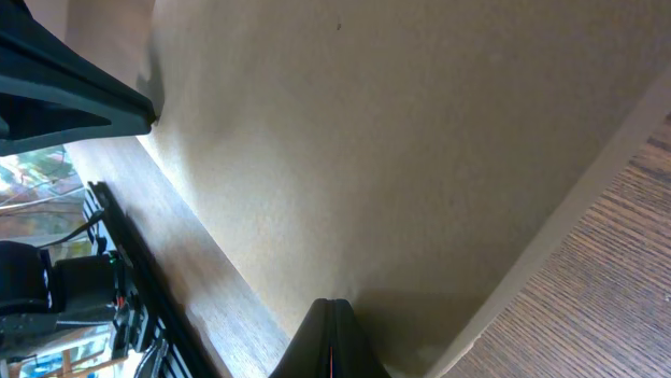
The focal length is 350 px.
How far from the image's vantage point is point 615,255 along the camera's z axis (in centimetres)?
13.9

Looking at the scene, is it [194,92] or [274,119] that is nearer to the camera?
[274,119]

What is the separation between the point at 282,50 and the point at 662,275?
0.16 m

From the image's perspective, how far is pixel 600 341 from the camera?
14.2cm

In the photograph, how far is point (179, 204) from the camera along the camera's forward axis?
1.262ft

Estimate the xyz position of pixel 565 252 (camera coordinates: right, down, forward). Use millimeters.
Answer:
(99, 27, 150)

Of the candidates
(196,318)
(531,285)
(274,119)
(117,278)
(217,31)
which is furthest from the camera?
(117,278)

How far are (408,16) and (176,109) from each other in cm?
11.4

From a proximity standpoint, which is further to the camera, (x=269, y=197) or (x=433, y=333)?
(x=269, y=197)

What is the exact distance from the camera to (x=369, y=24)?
9.6 centimetres

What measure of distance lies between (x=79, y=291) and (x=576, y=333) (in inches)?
18.10

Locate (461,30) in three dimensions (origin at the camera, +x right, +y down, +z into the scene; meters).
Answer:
(0.030, -0.037, 0.081)

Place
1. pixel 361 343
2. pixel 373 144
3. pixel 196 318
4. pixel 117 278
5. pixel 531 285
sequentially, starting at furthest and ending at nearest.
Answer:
pixel 117 278, pixel 196 318, pixel 531 285, pixel 373 144, pixel 361 343

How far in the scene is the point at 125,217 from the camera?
497 millimetres

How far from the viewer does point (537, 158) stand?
0.07m

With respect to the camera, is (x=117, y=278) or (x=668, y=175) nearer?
(x=668, y=175)

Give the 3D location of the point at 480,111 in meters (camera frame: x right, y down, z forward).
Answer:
(0.033, -0.018, 0.079)

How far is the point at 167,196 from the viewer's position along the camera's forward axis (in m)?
0.41

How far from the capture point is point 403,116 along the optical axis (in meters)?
0.09

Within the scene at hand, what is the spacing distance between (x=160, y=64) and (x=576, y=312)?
0.22 m

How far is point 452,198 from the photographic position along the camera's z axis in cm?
8.2

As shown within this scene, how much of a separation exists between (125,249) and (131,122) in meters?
0.36

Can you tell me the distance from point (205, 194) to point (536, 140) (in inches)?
4.72
